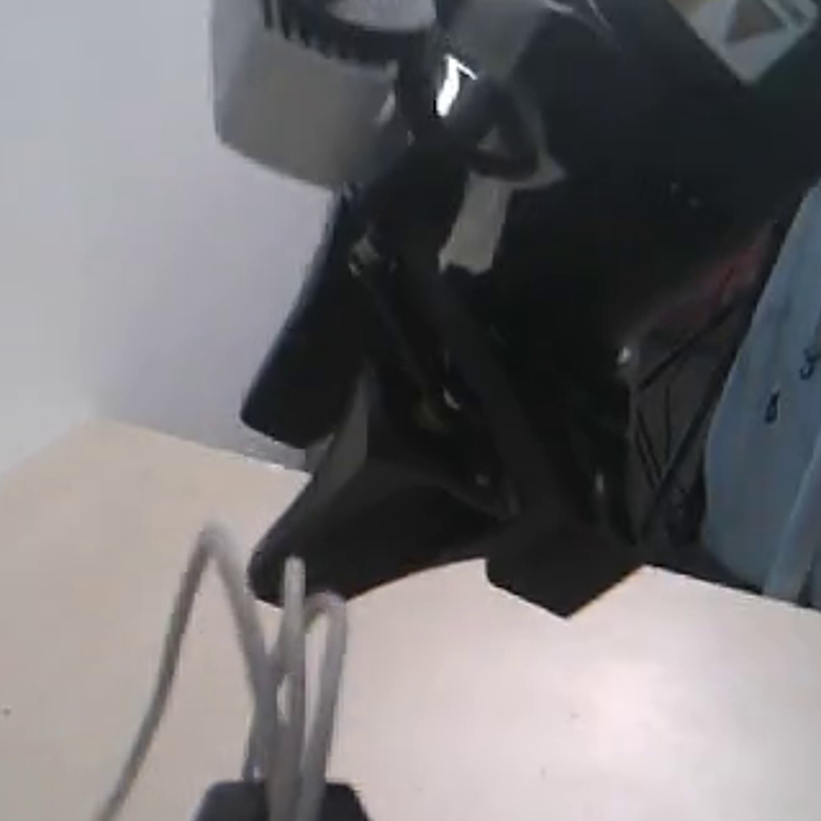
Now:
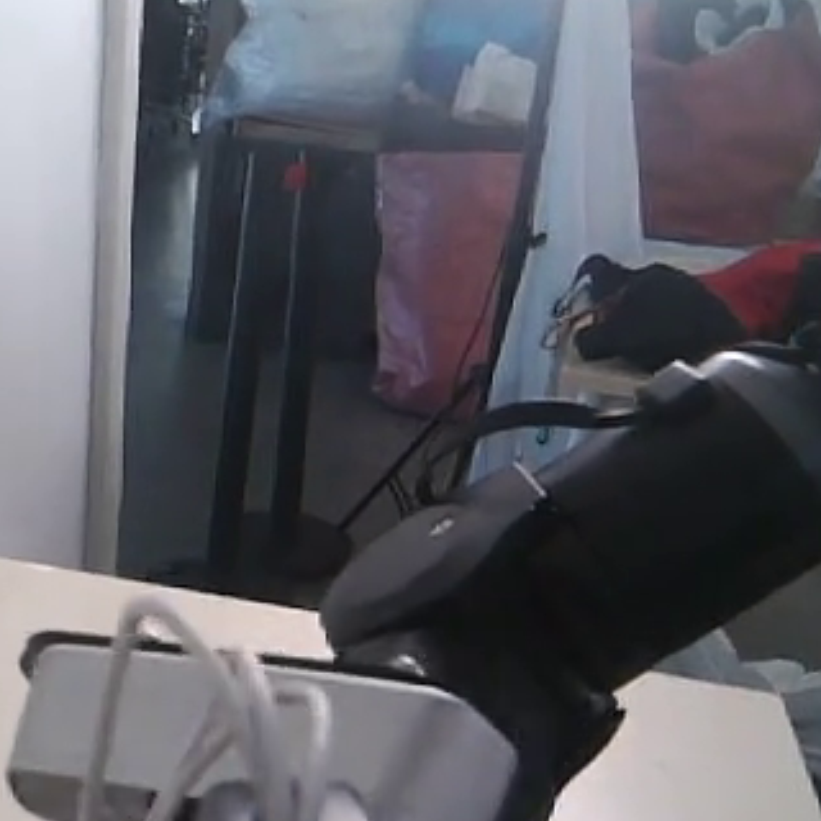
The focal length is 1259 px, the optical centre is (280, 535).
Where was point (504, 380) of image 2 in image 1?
[769, 309]
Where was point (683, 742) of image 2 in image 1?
out of view
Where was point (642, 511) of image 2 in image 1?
moved
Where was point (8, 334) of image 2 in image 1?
[256, 223]
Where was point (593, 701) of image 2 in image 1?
moved
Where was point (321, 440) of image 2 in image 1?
hidden
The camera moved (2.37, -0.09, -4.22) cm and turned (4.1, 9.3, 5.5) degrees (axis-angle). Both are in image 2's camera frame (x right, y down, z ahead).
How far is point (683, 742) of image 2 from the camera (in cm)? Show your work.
In image 1: out of view, so can't triangulate
Depth by eye ≈ 82.8 cm
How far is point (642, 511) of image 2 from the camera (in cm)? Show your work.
In image 1: it moved, so can't triangulate
Depth by eye ≈ 30.9 cm
